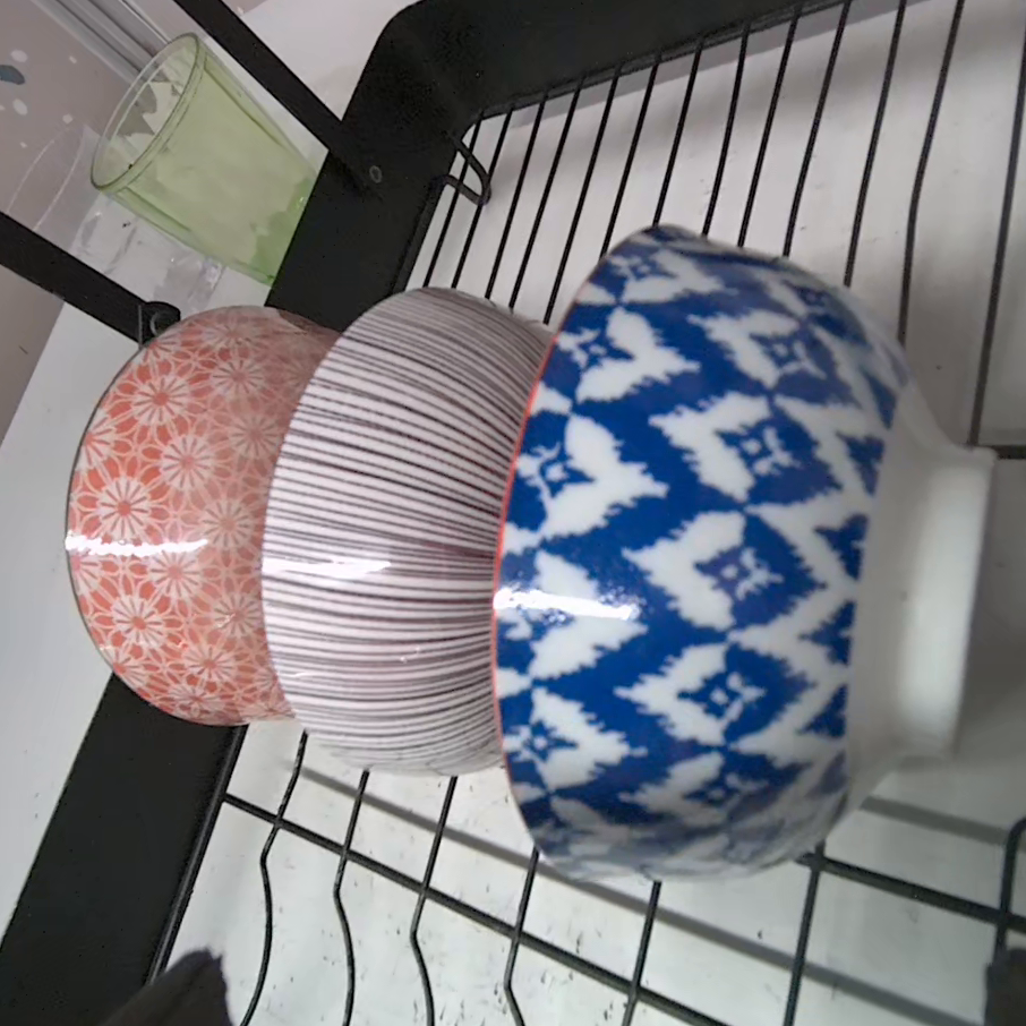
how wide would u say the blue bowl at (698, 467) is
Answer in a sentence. Side to side, the width of the blue bowl at (698, 467) is about 5 centimetres.
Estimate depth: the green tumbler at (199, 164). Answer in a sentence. In this image, the depth of the green tumbler at (199, 164) is roughly 35 centimetres.
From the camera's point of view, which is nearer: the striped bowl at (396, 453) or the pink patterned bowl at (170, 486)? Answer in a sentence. Of the two, the striped bowl at (396, 453) and the pink patterned bowl at (170, 486), the one nearest the camera is the striped bowl.
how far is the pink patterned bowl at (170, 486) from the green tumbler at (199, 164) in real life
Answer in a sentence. The Euclidean distance from the green tumbler at (199, 164) to the pink patterned bowl at (170, 486) measures 25 centimetres.
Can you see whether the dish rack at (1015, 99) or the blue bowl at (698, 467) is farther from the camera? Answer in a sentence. Of the two, the dish rack at (1015, 99) and the blue bowl at (698, 467), the farther is the dish rack.
